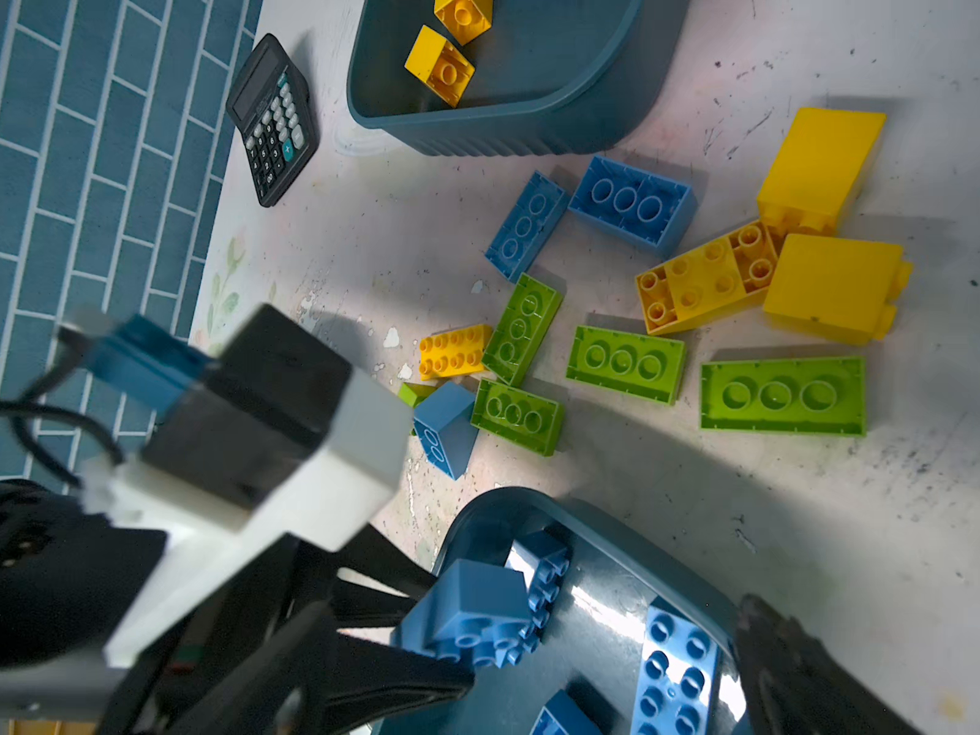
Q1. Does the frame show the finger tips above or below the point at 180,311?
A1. below

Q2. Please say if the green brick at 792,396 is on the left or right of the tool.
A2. right

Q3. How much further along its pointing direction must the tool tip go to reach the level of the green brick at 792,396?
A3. 100 mm

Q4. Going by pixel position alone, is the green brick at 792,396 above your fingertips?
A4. yes

